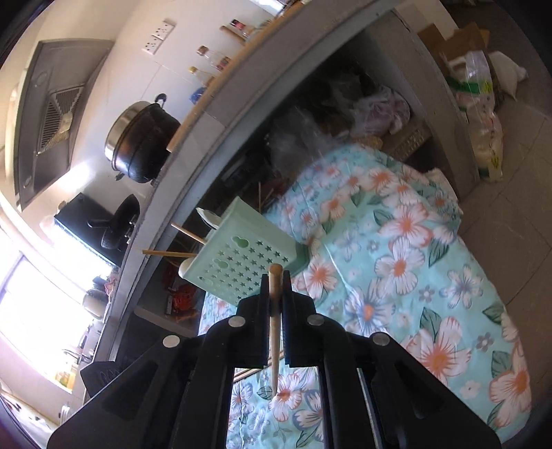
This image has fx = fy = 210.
Q: For the log: distance between pixel (250, 398) and pixel (171, 368)? Report lengths in centimeters. Answer in JSON.
A: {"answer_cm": 28.7}
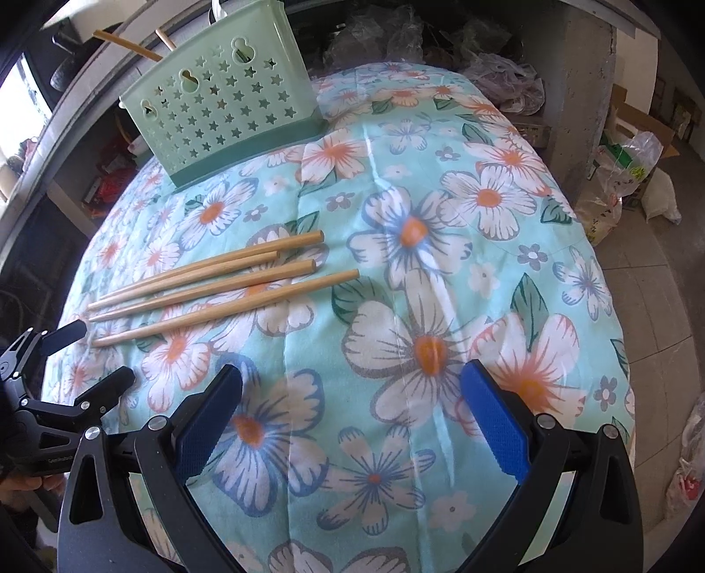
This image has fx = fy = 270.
Q: For the log: distance between pixel (458, 285) and pixel (440, 178)? Report lengths in centimeters. Answer in JSON.
A: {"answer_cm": 8.0}
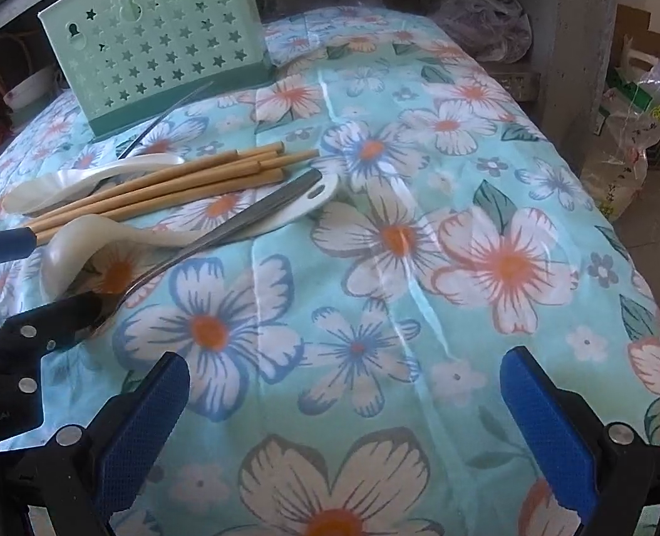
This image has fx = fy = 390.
Q: For the log: distance between pixel (82, 347) and pixel (511, 288)? Report lengths in centimeters. Answer in JSON.
A: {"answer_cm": 18.2}
